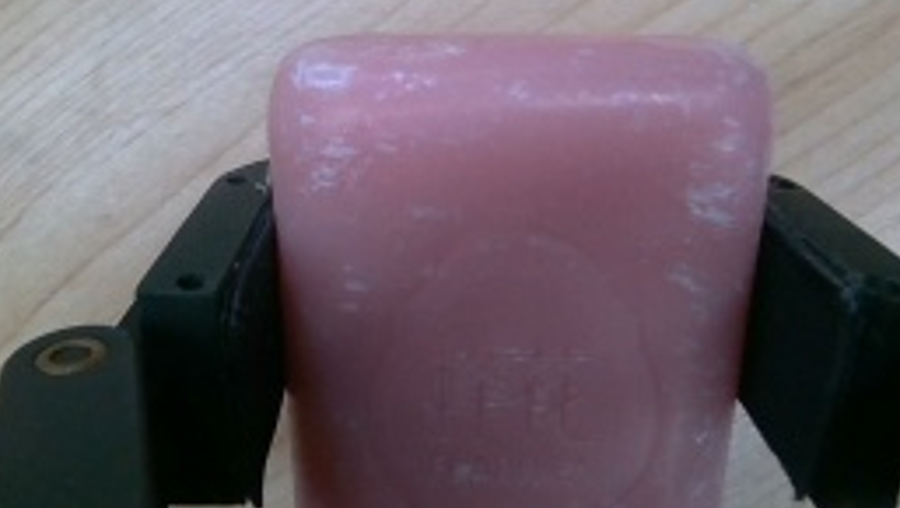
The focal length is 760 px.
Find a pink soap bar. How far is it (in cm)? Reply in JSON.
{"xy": [520, 176], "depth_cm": 7.8}
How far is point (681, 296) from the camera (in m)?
0.081
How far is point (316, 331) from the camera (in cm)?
8.5
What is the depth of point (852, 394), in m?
0.072
